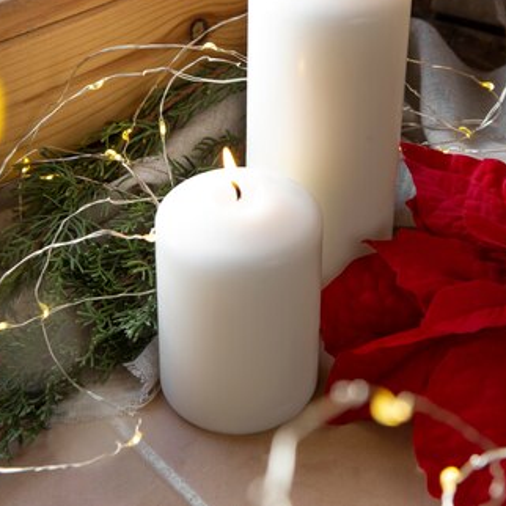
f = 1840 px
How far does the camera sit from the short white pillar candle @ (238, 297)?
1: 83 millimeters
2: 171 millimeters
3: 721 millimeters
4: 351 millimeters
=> 3
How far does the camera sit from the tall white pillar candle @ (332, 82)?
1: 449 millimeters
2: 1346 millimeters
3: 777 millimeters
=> 3
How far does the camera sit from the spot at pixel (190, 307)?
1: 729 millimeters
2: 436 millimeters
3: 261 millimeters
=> 1
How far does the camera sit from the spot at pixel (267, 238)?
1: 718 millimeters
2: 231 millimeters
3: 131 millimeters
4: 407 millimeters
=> 1
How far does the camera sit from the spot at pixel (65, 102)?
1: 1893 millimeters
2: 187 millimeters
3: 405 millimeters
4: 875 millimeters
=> 4
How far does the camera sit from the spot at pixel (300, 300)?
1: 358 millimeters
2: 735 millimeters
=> 2
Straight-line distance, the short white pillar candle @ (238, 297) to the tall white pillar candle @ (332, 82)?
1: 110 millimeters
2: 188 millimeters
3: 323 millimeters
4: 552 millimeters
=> 1
